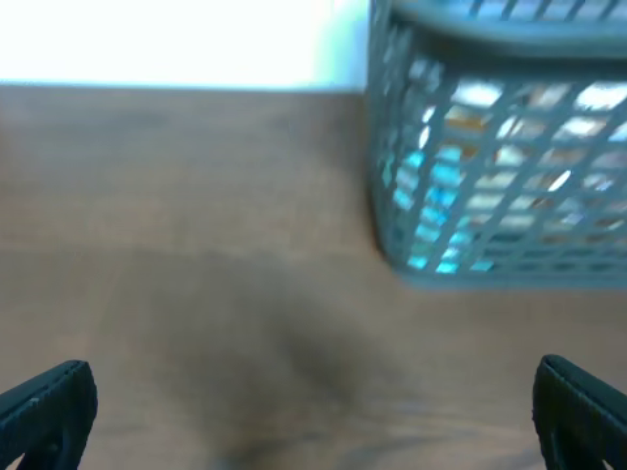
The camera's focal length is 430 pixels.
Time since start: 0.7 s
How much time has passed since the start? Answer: 0.7 s
Is the spot at (468,142) more than 14 cm from where the picture was taken? Return JSON. Answer: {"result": true}
In this image, which is closer: the spot at (392,434) or the spot at (69,81)? Return JSON. Answer: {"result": "spot at (392,434)"}
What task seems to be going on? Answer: Possibly picking from or placing into a basket
Compared to the point at pixel (430,196), how much farther from the lens is the spot at (324,81) (cm)? Roughly is fine. Return JSON. Answer: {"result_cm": 36}
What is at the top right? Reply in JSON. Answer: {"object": "plastic basket"}
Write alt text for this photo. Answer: A blurry view of a blue-grey plastic basket with items inside on a brown wooden surface, with black gripper tips at the lower corners.
Need depth of the spot at (7,432) from the camera. I need it in cm. Roughly is fine. Return JSON. Answer: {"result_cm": 7}
